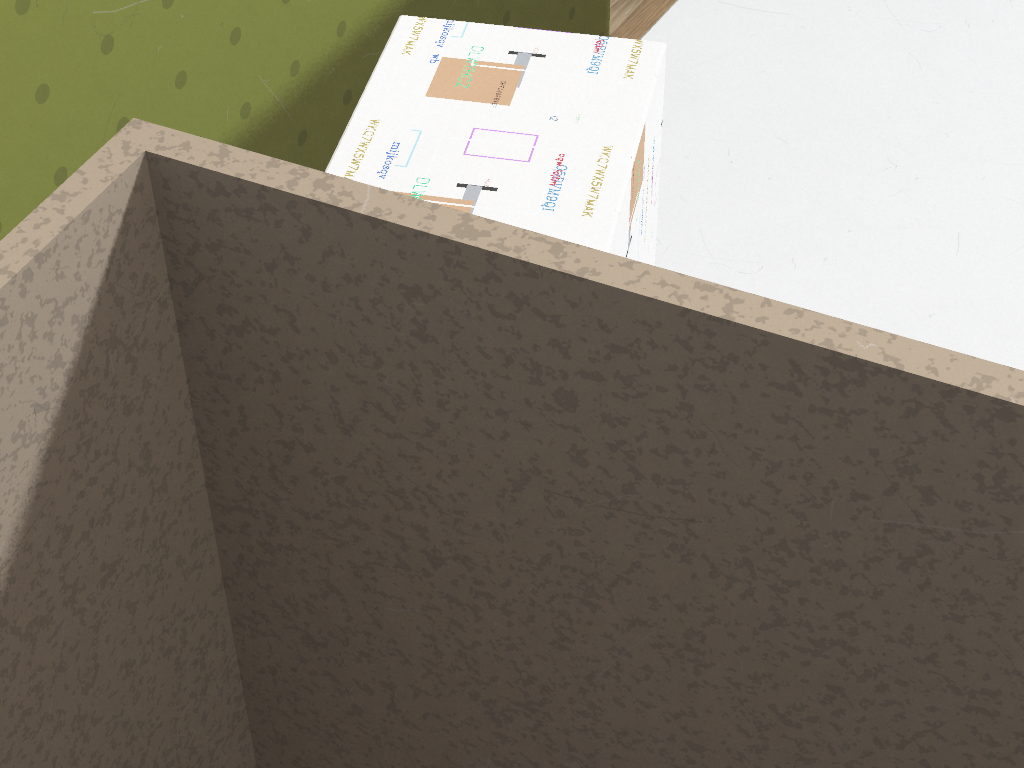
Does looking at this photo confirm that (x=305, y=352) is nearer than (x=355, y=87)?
Yes

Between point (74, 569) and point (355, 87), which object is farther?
point (355, 87)

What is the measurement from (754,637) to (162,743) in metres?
0.145

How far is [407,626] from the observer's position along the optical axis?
1.303 feet

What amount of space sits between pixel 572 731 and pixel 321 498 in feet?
0.245

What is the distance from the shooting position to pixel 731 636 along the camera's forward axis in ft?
1.152

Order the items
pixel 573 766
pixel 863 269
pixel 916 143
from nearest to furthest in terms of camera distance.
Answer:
pixel 573 766 → pixel 863 269 → pixel 916 143

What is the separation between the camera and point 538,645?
1.248 ft

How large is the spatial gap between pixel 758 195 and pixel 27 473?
40.8 centimetres

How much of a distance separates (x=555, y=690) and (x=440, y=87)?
134 millimetres

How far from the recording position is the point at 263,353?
35.9 centimetres

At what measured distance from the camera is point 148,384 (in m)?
0.362

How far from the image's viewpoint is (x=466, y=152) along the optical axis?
1.269 ft

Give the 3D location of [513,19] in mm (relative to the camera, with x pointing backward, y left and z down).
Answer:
(-1308, -1, -260)

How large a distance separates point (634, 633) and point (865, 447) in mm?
79

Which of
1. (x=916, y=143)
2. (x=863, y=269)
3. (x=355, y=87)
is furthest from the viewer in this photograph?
(x=355, y=87)

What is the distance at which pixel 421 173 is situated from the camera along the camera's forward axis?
0.381 metres

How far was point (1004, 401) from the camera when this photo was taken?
286mm

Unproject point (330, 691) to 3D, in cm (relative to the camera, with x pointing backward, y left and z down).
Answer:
(-42.8, 4.2, 7.2)

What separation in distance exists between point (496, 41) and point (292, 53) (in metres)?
0.671

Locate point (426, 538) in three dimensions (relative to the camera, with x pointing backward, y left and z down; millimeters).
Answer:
(-374, 17, 32)

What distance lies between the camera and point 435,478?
1.182 feet

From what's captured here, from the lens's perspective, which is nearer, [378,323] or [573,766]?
[378,323]
